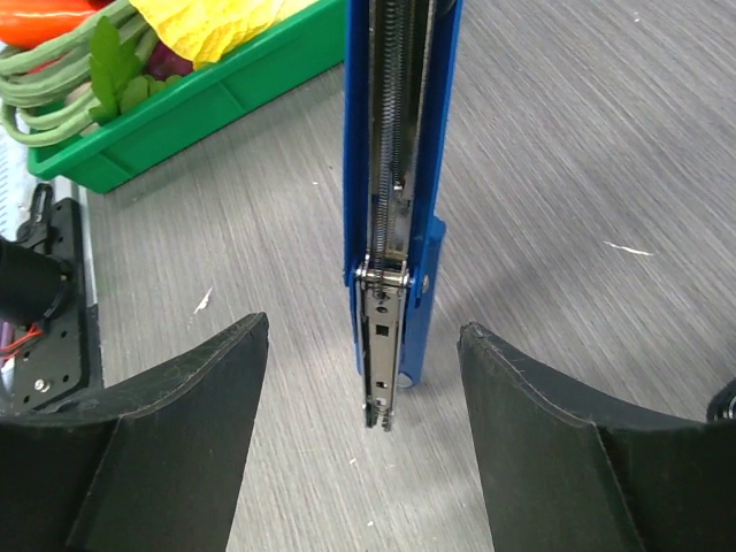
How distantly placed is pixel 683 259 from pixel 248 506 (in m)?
0.292

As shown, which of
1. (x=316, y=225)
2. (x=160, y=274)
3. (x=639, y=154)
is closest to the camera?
(x=639, y=154)

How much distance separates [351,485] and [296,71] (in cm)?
32.2

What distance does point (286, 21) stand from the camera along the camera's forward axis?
0.341 m

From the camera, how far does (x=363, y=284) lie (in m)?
0.133

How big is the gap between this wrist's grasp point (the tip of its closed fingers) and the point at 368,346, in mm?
13

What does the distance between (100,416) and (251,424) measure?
7.0 centimetres

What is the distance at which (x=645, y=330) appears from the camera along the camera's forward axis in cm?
24.0

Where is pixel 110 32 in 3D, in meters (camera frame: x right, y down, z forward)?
(-0.189, -0.178, 0.326)

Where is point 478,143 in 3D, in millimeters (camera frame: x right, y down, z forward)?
(77, -93, 316)

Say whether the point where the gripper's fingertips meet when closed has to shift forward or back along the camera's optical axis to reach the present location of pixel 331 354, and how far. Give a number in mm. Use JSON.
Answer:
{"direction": "forward", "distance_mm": 145}

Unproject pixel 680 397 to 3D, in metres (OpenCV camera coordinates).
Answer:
(0.156, 0.061, 0.224)

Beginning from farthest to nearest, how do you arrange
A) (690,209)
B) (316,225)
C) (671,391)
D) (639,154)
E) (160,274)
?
(160,274) → (316,225) → (639,154) → (690,209) → (671,391)

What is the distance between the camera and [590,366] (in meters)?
0.243

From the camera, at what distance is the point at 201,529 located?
0.094 m

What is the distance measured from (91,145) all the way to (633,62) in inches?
16.31

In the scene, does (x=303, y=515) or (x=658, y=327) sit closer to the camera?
(x=658, y=327)

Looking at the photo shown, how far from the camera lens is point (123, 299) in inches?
14.72

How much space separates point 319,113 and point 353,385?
0.753 ft

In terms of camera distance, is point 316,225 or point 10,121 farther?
point 10,121

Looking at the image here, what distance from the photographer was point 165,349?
0.341 meters

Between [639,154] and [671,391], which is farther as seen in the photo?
[639,154]

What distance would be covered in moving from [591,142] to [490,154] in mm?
64

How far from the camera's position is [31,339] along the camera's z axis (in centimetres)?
37.4

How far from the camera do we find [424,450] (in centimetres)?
25.5

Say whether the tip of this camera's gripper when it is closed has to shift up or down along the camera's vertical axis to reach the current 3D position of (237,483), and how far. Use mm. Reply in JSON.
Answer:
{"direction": "down", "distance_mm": 38}

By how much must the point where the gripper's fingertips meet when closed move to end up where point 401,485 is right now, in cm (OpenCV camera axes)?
(2.1, 10.0, 10.2)
